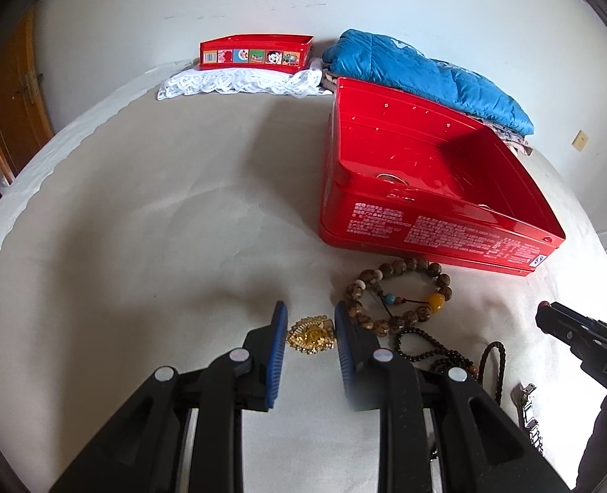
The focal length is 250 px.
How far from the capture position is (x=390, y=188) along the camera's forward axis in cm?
13.8

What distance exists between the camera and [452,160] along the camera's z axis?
0.31 metres

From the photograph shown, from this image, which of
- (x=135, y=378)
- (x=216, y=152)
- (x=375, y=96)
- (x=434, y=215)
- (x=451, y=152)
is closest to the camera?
(x=135, y=378)

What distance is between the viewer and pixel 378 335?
0.14 metres

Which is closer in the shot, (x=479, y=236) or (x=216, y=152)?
(x=479, y=236)

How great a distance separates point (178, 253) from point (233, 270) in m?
0.05

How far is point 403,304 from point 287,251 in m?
0.09

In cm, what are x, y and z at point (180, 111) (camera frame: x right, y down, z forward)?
(-19.4, -21.2, 31.5)

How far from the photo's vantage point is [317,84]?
392mm

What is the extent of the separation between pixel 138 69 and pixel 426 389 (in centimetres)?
105.1

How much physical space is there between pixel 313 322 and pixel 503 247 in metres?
0.17

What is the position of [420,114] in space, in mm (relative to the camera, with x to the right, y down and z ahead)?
(166, -191, 294)

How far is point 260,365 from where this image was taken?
0.07 m

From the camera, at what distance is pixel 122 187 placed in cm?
20.5

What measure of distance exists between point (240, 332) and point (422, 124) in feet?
1.17

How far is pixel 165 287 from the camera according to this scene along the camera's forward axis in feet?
0.50

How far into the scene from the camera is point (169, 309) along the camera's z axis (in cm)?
14.3

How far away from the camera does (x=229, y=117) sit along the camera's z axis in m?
0.30

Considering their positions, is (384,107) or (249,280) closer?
(249,280)

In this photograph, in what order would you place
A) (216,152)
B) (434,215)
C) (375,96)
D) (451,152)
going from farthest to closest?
1. (451,152)
2. (375,96)
3. (216,152)
4. (434,215)

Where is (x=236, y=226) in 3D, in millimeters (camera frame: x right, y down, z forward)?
(-52, -15, 188)

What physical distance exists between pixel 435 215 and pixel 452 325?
0.273 feet
